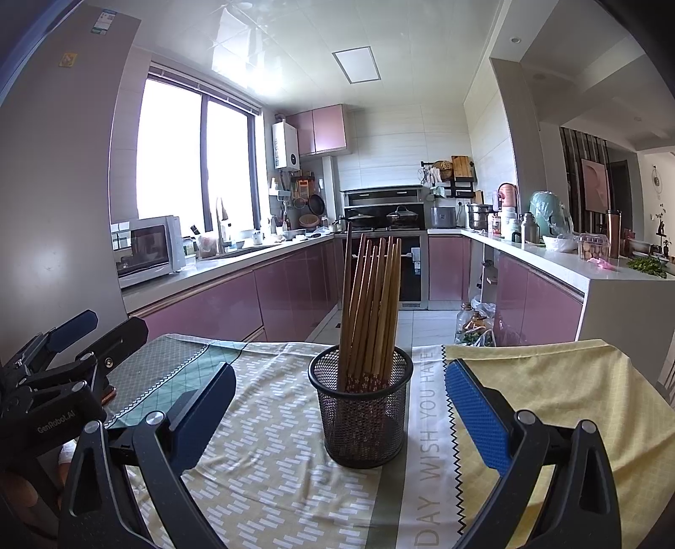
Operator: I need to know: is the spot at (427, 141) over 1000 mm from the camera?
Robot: yes
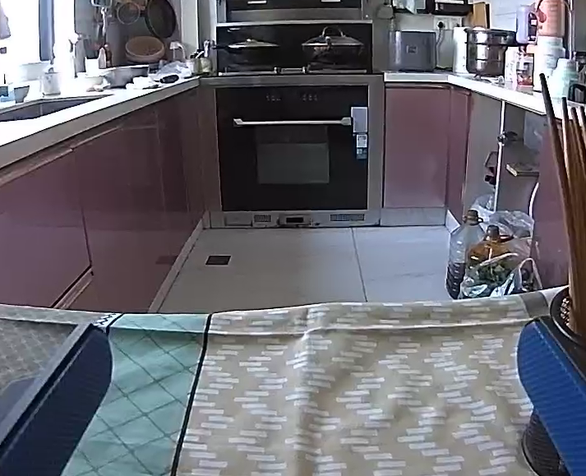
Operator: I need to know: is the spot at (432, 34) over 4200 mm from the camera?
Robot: no
